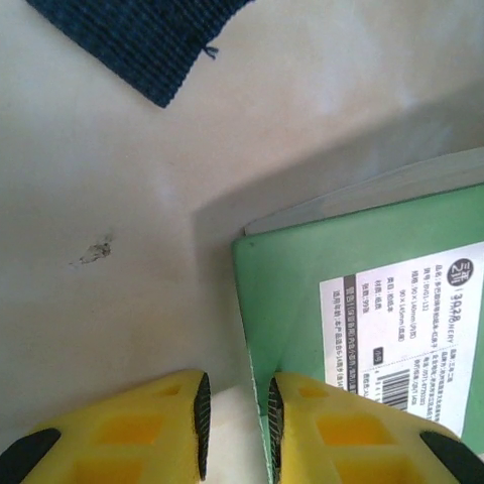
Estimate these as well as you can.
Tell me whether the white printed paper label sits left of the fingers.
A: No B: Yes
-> A
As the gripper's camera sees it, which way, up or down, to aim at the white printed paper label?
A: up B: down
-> A
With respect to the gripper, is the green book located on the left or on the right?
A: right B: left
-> A
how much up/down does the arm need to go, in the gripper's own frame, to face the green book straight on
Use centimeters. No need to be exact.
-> up by 2cm
